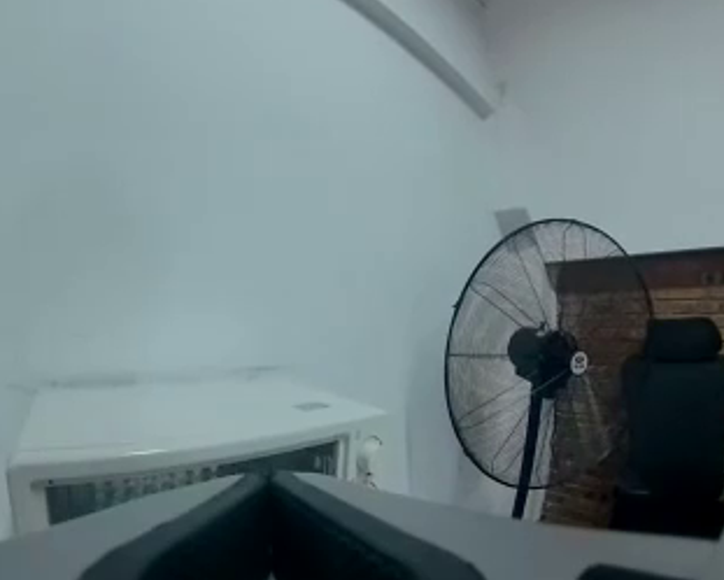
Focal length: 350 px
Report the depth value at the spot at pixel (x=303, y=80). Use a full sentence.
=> From the lens, the spot at pixel (x=303, y=80) is about 0.777 m away.
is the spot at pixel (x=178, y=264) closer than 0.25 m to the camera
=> No
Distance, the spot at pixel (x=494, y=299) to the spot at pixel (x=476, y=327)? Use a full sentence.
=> Measured in 3D, the distance from the spot at pixel (x=494, y=299) to the spot at pixel (x=476, y=327) is 0.108 m.
